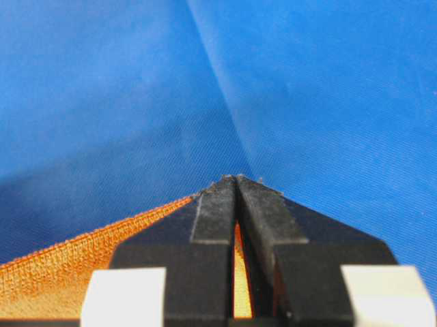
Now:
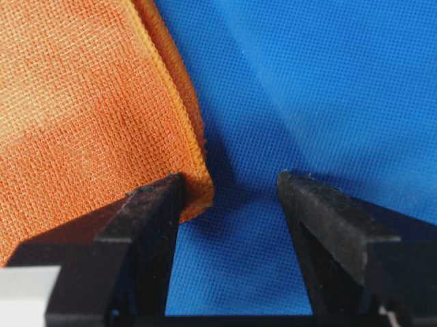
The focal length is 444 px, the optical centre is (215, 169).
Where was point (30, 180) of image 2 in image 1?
out of view
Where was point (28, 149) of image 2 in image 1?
out of view
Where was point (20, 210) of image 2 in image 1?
out of view
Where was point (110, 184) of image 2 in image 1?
out of view
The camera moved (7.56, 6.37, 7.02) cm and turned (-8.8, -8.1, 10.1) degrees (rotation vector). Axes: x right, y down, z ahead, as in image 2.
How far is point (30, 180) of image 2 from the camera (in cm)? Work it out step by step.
In image 1: out of view, so can't triangulate
Depth by eye ≈ 17.8 cm
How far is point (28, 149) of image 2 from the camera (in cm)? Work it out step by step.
In image 1: out of view, so can't triangulate
Depth by eye ≈ 17.8 cm
